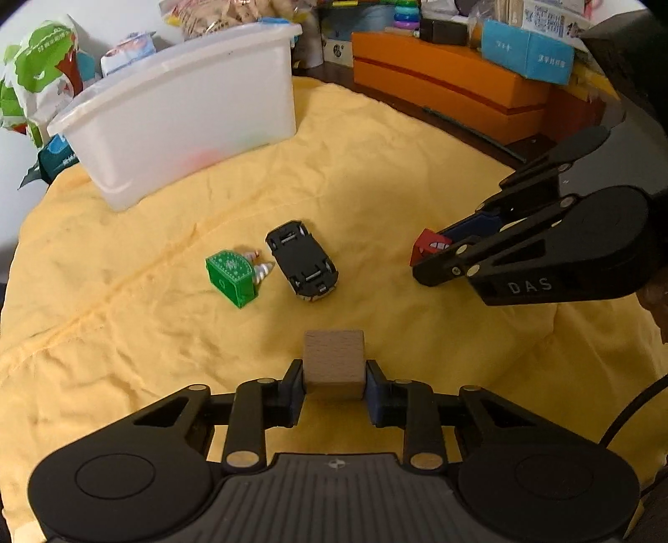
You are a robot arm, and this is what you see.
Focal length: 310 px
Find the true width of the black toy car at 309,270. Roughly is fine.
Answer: 3 centimeters
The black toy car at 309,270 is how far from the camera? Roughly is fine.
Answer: 19 centimeters
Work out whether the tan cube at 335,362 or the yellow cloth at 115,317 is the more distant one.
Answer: The yellow cloth
